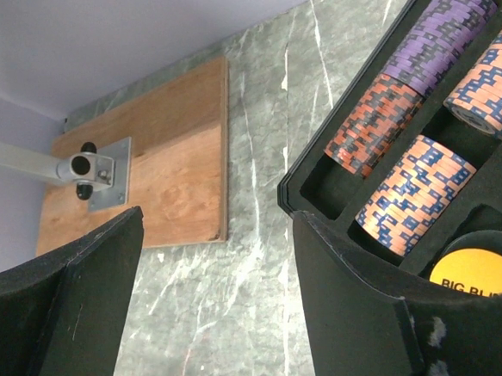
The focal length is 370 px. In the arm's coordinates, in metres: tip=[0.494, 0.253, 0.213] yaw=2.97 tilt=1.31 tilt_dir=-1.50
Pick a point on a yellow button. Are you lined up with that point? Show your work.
Yellow button: pixel (475, 271)
Going straight down, the gripper lands at: (396, 260)
Offset right in the picture ≈ 0.062 m
Offset up in the picture ≈ -0.016 m
Picture right, in the arm's axes = (cos(yaw), sin(yaw)) = (cos(2.97), sin(2.97)) = (-0.985, 0.171)
Picture up, in the arm's axes = (-sin(yaw), cos(yaw)) = (-0.171, -0.985)
Move = offset right × picture right + offset up × picture up = 0.062 × (-0.985, 0.171) + (-0.016) × (-0.171, -0.985) = (-0.058, 0.026) m
New position = tip + move = (0.494, 0.253) + (-0.058, 0.026) = (0.436, 0.279) m
Distance to move = √((-0.058)² + 0.026²) = 0.064 m
Lined up (within 0.02 m)? 0.064 ≥ 0.02, so no
